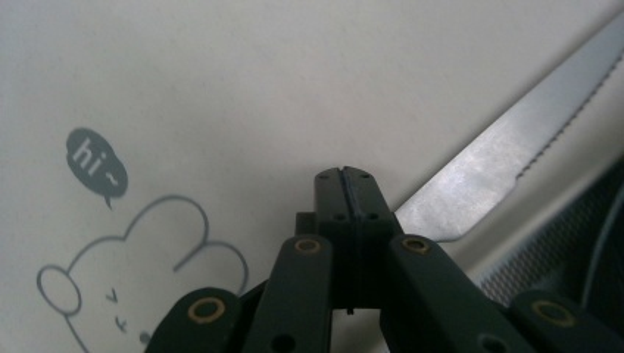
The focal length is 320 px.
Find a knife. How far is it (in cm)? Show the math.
Location: (473, 183)
Edges: (505, 112), (541, 152)
Size in pixels = sqrt((541 - 505)^2 + (152 - 112)^2) = 54 px
Physical size ≈ 1.7 cm
Distance from the camera = focal length * physical size / size in pixels = 320 * 1.7 / 54 = 10.1 cm
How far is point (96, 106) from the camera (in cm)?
12.3
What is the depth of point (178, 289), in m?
0.118
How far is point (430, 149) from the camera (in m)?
0.109
